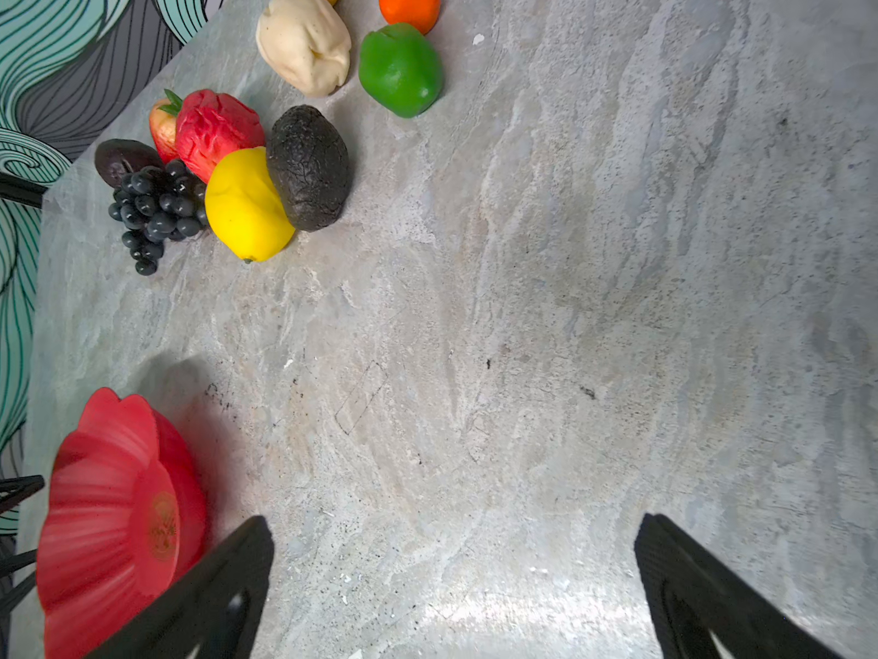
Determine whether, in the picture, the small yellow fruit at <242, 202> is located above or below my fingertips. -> The small yellow fruit at <242, 202> appears above the fingertips in the picture.
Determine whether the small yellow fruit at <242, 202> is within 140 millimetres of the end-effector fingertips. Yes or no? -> no
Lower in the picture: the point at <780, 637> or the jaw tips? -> In the picture, the point at <780, 637> appears lower than the jaw tips.
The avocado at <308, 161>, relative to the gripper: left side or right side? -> The lateral correction needed for the avocado at <308, 161> is to the left.
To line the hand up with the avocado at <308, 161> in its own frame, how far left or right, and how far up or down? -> To center the avocado at <308, 161> on the tool axis, the gripper moves 98 millimetres to the left and 67 millimetres up.
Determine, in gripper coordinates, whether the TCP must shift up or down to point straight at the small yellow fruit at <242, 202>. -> For pointing at the small yellow fruit at <242, 202>, the required vertical shift in the gripper frame is up.
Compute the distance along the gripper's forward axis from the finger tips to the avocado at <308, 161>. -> Along where the gripper points, the separation between its tips and the avocado at <308, 161> is 218 millimetres.
